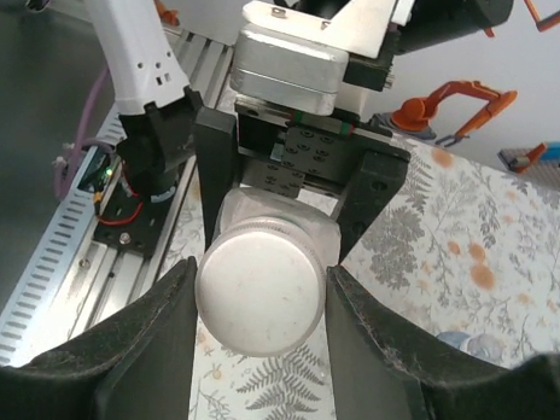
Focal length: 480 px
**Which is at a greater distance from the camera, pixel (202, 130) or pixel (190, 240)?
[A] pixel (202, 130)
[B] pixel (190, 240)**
B

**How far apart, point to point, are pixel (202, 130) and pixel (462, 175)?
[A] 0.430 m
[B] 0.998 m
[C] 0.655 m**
C

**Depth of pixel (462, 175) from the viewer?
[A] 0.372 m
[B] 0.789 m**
B

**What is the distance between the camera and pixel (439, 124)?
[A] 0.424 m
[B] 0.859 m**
B

